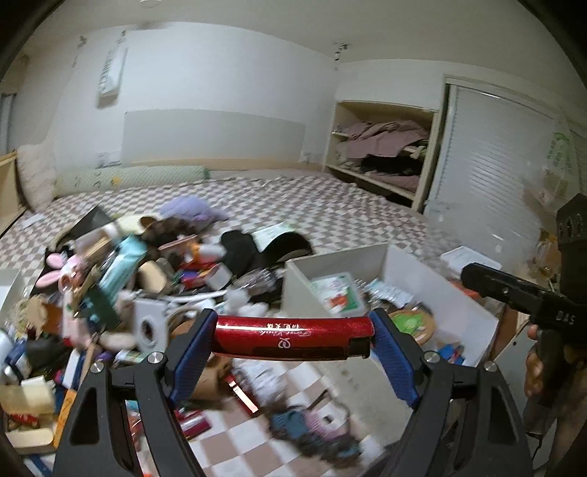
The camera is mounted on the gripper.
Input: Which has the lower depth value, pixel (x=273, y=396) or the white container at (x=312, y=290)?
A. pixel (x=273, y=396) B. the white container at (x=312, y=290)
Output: A.
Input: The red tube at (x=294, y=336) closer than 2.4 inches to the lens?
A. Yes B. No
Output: B.
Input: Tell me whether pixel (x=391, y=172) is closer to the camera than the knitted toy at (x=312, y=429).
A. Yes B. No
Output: B.
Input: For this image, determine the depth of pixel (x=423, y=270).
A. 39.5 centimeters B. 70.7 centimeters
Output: A.
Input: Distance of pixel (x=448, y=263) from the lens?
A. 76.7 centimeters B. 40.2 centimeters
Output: B.
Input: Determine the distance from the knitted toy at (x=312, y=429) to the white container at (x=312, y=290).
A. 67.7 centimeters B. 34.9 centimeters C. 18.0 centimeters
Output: C.
